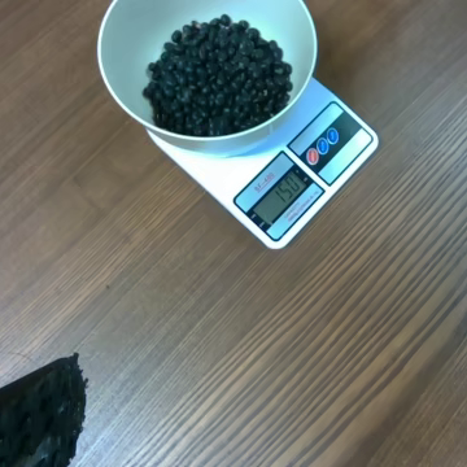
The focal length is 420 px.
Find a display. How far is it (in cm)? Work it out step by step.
Location: (289, 188)
Edge pixels: (260, 218), (299, 177)
Size in the image = sqrt((299 - 260)^2 + (218 - 177)^2) = 57 px
Real size: about 5.2 cm
Distance from the camera = focal length * real size / size in the image = 420 * 5.2 / 57 = 38.3 cm
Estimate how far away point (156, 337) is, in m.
0.366
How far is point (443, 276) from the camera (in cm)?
39.4
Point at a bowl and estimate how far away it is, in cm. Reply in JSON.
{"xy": [139, 25], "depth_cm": 34.9}
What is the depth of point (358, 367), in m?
0.371
